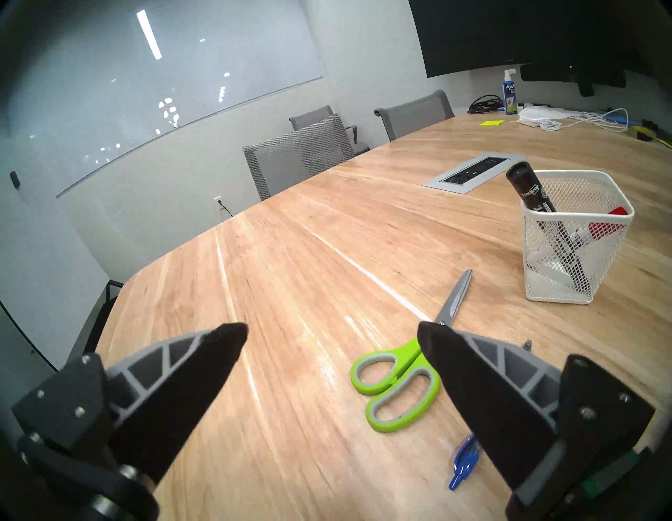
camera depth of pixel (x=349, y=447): 7.5 in
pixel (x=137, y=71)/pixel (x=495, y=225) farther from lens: pixel (x=137, y=71)
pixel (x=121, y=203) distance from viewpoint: 79.0 in
